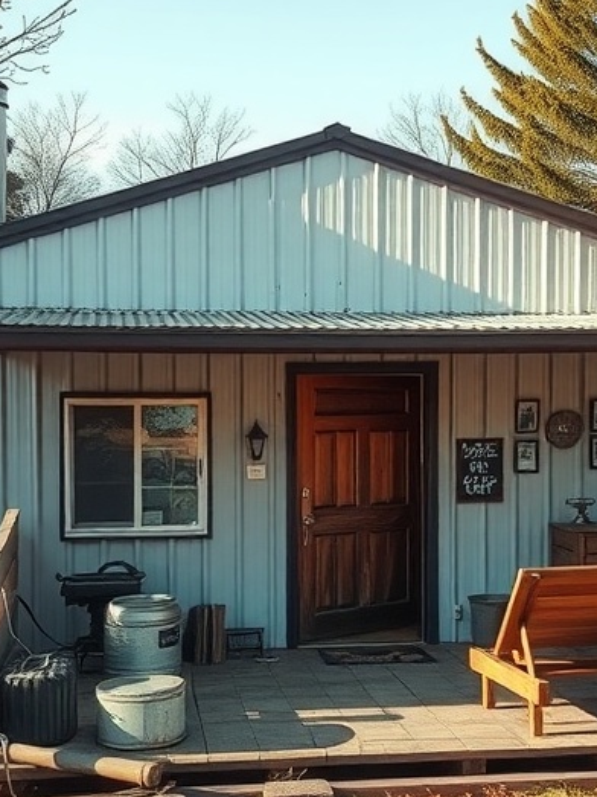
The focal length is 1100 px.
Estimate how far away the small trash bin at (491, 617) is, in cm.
803.1
